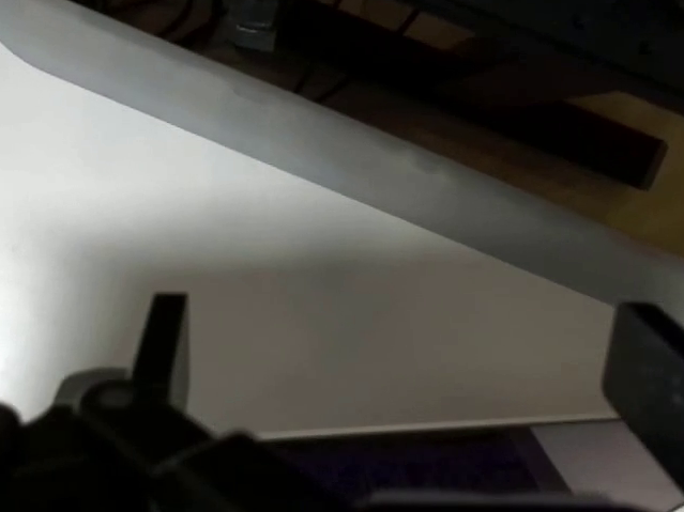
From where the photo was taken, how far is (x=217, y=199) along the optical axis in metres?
0.364

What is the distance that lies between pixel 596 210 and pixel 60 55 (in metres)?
0.915

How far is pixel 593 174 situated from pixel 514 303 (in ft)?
2.595

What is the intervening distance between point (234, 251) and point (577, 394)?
7.05 inches

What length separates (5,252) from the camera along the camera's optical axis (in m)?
0.357

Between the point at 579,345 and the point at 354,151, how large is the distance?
14.3 cm

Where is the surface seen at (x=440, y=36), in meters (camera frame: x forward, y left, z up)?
(1.037, -0.126, 0.287)

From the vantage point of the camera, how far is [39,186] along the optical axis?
1.162ft

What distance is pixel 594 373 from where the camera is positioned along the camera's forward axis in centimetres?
39.5

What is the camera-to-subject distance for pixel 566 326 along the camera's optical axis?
15.37 inches

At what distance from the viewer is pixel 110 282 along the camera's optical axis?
1.194 feet

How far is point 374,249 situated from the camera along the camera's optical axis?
0.375 meters

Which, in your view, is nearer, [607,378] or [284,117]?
[607,378]

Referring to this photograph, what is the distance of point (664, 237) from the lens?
114.4cm

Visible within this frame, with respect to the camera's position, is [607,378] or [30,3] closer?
[607,378]

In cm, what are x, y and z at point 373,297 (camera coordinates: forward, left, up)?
(37.8, -1.4, -2.0)

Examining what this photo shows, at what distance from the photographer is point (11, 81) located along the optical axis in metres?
0.346

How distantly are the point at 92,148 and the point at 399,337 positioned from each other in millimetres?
171

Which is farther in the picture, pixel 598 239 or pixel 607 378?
pixel 598 239

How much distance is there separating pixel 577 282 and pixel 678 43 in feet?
0.381

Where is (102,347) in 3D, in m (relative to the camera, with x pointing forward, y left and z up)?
(0.368, 0.115, -0.044)
